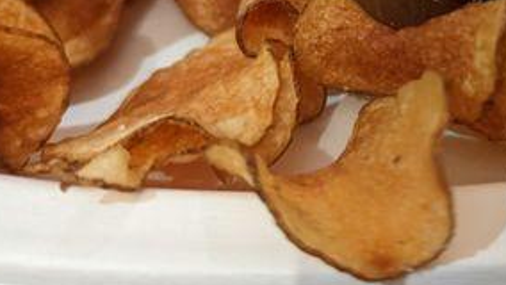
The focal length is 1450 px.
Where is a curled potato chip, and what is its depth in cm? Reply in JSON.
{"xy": [444, 45], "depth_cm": 24.8}
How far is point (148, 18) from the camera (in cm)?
32.1
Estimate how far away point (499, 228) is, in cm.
23.4
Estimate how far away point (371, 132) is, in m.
0.243
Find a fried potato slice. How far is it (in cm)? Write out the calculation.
Pixel: (180, 116)
Opposite edges: (34, 171), (291, 68)
Size in pixels = √((291 - 34)² + (171 - 68)²) = 277 px
Real size ≈ 4.9 cm
Distance = focal length · real size / size in pixels = 1450 · 4.9 / 277 = 25.6 cm
